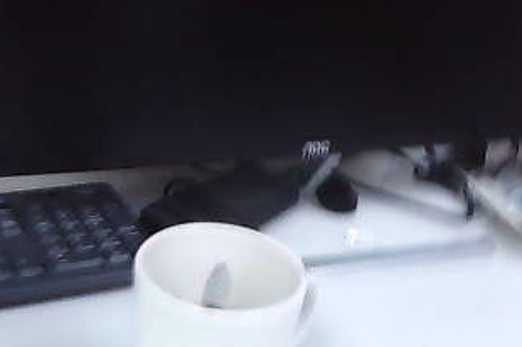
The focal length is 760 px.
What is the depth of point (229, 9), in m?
0.523
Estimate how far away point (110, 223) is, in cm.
59.2
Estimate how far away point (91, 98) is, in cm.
51.7
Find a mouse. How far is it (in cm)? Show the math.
Location: (337, 194)
Endpoints: (323, 181), (352, 210)
Size in pixels = sqrt((352 - 323)^2 + (210 - 181)^2) = 41 px
True size: about 4.0 cm
Distance = focal length * true size / size in pixels = 760 * 4.0 / 41 = 74.1 cm
